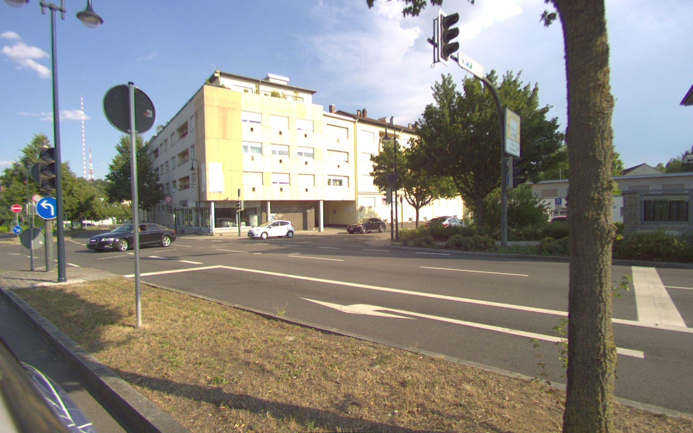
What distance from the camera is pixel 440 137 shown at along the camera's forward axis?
18.0 m

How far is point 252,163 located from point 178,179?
41.6ft

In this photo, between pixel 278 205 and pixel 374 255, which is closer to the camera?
pixel 374 255

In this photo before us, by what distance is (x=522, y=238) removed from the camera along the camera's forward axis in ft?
54.6

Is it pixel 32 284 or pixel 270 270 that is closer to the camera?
pixel 32 284

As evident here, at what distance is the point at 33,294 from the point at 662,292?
38.8 ft

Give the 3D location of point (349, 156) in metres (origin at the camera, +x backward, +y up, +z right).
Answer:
(-42.29, 6.71, 1.00)

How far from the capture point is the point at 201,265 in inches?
483

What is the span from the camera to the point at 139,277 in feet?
31.4

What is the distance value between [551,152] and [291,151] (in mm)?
24581

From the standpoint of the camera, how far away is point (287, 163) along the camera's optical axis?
36138 millimetres

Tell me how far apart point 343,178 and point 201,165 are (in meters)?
15.8

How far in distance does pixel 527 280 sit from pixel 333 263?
5.93 meters

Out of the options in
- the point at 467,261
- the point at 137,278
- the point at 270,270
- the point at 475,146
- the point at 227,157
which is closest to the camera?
the point at 137,278

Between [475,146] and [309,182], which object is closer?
[475,146]

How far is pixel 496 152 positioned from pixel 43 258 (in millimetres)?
21444

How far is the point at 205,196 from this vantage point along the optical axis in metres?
31.8

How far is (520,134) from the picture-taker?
47.8ft

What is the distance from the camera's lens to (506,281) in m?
8.17

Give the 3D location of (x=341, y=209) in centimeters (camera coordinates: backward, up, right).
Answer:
(-4462, 64, 6)

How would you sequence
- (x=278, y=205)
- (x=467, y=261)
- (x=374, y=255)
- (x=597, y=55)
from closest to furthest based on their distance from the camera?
1. (x=597, y=55)
2. (x=467, y=261)
3. (x=374, y=255)
4. (x=278, y=205)

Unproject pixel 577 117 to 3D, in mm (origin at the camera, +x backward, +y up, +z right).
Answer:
(-1806, 479, 1184)

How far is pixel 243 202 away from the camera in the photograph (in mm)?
31970
